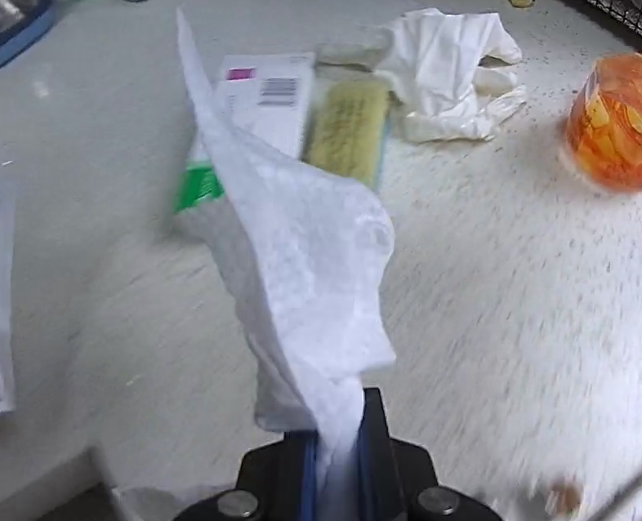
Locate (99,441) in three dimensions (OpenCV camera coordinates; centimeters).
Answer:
(-10.7, 8.6, 21.0)

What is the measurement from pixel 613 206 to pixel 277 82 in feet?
0.64

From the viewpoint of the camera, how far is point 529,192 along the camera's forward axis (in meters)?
0.24

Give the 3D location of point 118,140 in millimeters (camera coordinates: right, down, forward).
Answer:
(-134, -80, 304)

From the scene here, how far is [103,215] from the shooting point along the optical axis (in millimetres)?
274

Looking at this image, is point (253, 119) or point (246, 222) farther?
point (253, 119)

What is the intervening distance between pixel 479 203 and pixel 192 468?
18.6 cm

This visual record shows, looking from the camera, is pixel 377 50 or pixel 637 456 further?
pixel 377 50

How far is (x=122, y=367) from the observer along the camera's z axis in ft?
0.74

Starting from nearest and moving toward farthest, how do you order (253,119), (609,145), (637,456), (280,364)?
1. (280,364)
2. (637,456)
3. (609,145)
4. (253,119)

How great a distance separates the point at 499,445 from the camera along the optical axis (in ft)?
0.60

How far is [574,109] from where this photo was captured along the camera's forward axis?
22.8cm

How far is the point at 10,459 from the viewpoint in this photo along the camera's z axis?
21.0 cm

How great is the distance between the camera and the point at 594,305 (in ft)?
0.67

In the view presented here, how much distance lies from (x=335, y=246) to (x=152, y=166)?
21.1 centimetres

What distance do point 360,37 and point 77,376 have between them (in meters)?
0.28

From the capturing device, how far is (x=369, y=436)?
0.321 feet

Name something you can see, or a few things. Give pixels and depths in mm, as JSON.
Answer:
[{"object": "crumpled paper towel", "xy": [305, 242], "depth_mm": 111}]
